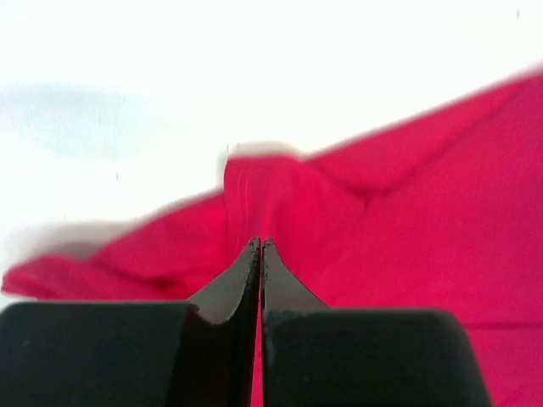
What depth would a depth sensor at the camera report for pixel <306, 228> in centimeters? 25.6cm
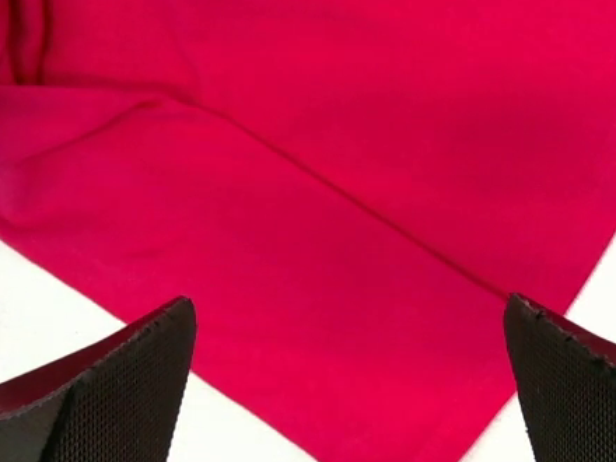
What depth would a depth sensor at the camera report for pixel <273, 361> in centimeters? 30.4cm
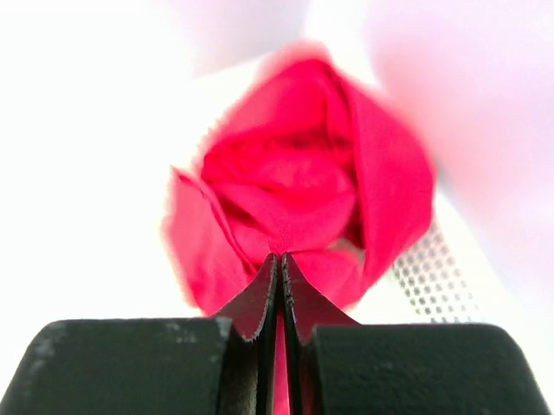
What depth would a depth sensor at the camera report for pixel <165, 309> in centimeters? 32.4cm
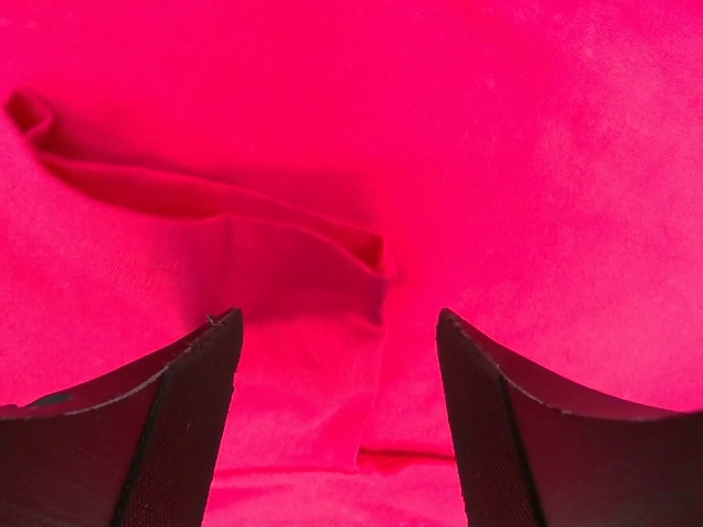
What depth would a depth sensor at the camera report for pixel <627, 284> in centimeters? 18.1cm
